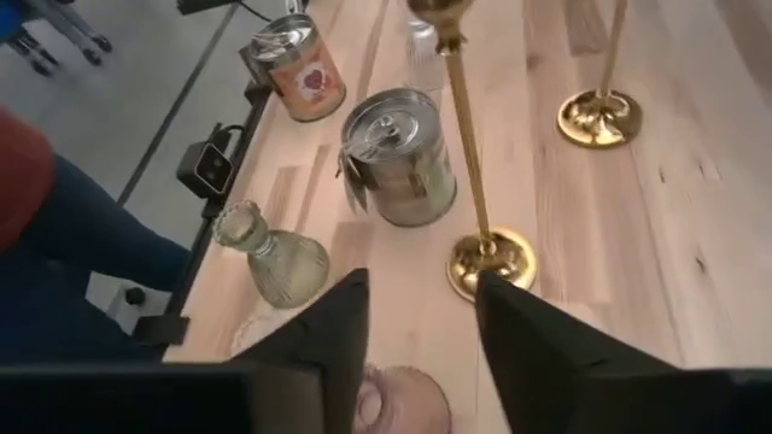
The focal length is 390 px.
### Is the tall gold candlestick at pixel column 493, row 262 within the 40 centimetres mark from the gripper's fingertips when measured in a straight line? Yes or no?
yes

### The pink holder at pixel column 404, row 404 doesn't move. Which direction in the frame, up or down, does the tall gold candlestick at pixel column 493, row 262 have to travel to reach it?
down

